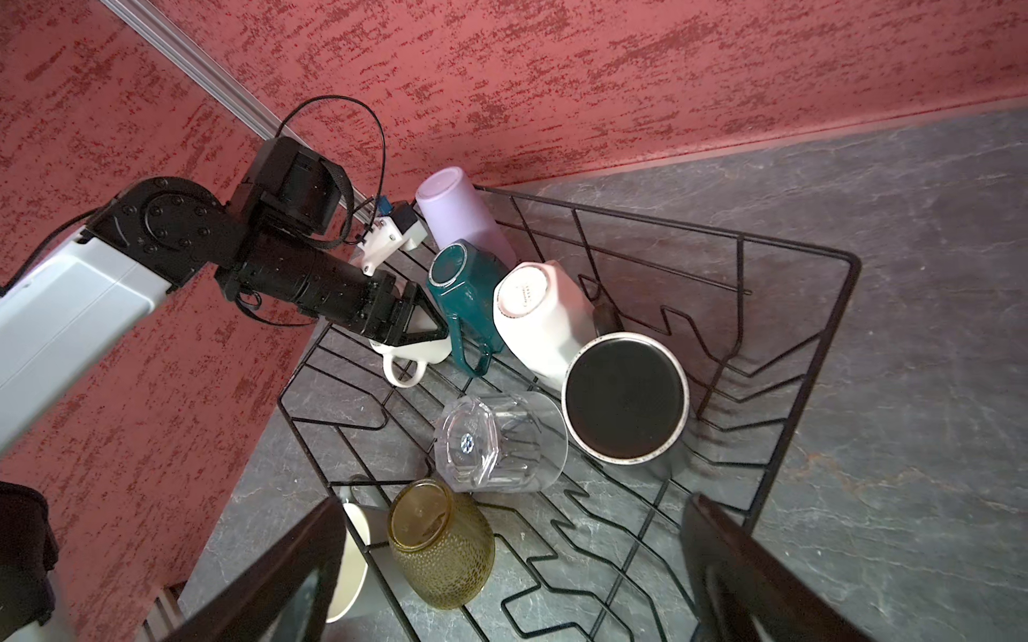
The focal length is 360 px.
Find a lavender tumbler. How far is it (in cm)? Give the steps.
Location: (455, 210)
Opposite edges: (436, 243), (489, 211)
Size in the image = sqrt((489 - 436)**2 + (243 - 211)**2) = 62 px
True size ~ 7.0 cm
Distance = focal length * true size / size in the image = 360 * 7.0 / 62 = 40.6 cm
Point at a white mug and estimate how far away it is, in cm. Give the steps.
Location: (540, 306)
Opposite edges: (511, 351), (581, 291)
Size in the image = sqrt((581 - 511)**2 + (351 - 291)**2) = 92 px
True size ~ 7.1 cm
Distance = focal length * true size / size in the image = 360 * 7.1 / 92 = 27.8 cm
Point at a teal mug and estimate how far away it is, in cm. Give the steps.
Location: (466, 270)
Opposite edges: (462, 368), (470, 242)
Size in the image = sqrt((470 - 462)**2 + (368 - 242)**2) = 126 px
True size ~ 11.8 cm
Distance = focal length * true size / size in the image = 360 * 11.8 / 126 = 33.7 cm
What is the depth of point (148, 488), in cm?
57.1
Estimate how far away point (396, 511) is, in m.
0.265
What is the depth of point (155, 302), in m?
0.256
